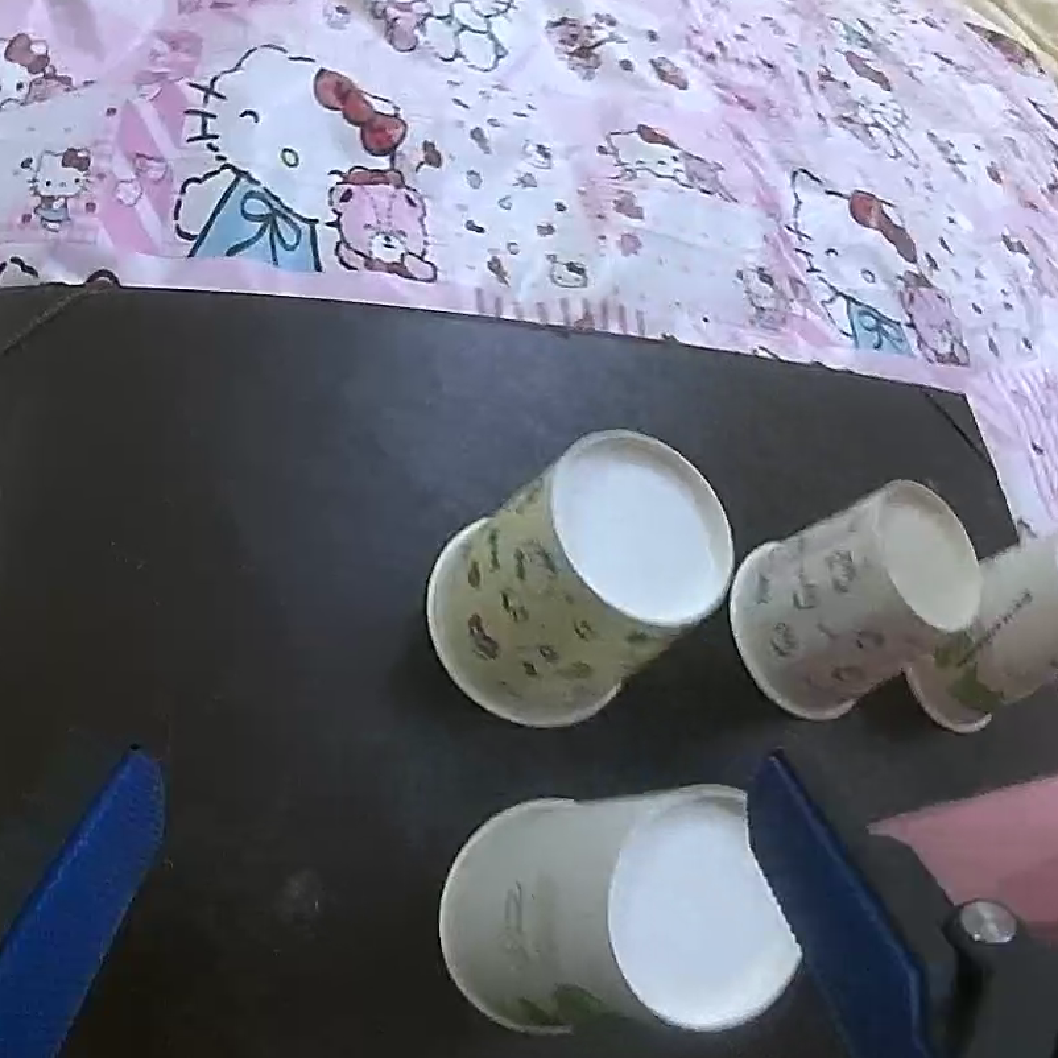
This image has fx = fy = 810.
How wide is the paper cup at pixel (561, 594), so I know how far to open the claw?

About 5.5 cm.

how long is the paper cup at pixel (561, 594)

About 9.2 cm.

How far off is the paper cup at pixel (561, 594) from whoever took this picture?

About 19.4 cm.

